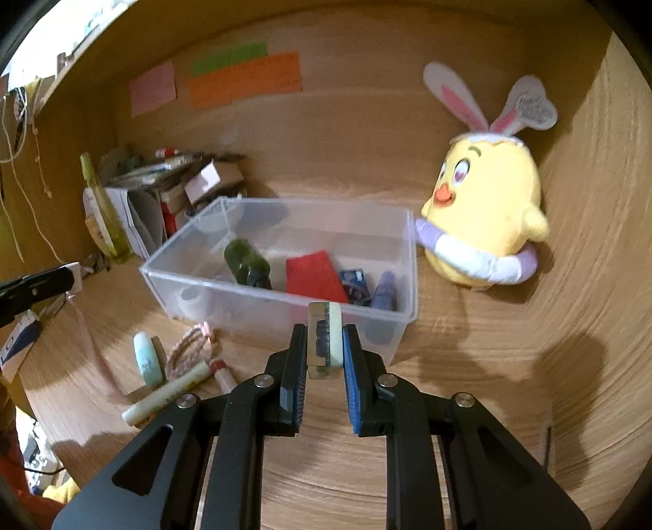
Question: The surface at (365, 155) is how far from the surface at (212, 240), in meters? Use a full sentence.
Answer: The distance separating the surface at (212, 240) and the surface at (365, 155) is roughly 0.246 m.

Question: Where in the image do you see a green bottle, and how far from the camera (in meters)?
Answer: (247, 265), 0.262 m

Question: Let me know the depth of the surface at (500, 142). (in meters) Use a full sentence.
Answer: From where the picture was taken, the surface at (500, 142) is about 0.178 m away.

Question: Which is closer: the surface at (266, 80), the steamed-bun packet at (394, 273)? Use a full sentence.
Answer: I can't answer that: there isn't a steamed-bun packet in the photo.

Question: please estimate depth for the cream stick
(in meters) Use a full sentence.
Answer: Looking through the camera, the cream stick is about 0.171 m away.

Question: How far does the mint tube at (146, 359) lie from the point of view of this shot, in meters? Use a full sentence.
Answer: From the viewpoint of this photo, the mint tube at (146, 359) is 0.198 m away.

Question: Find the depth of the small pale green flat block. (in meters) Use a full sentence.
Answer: The camera depth at the small pale green flat block is 0.113 m.

